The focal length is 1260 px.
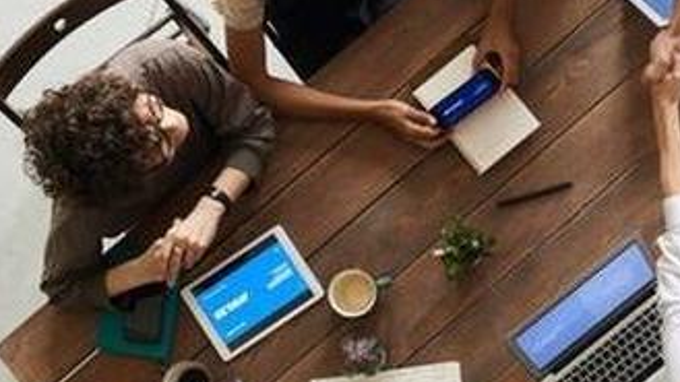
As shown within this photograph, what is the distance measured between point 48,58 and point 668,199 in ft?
6.45

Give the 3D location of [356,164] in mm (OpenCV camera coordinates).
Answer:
(34, -54, 2534)

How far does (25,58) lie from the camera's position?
2.71 meters

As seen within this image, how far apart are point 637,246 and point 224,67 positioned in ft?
3.39

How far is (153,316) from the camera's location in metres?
2.51

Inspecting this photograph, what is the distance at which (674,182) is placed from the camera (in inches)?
90.5

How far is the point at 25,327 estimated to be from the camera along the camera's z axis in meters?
2.57

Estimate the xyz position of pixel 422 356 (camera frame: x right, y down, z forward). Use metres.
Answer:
(0.16, 0.32, 2.41)

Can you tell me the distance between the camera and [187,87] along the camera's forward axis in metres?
2.55

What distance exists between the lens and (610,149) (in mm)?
2426

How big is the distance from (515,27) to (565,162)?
11.7 inches

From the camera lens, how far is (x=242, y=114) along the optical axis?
2568 mm

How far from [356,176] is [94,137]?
1.73 ft

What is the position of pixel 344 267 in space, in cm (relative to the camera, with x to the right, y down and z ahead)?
(1, 15, 248)

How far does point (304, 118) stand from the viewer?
2.58 metres

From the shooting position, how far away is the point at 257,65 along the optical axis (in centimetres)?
266

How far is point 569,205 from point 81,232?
94cm

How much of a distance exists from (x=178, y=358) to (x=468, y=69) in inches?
31.5
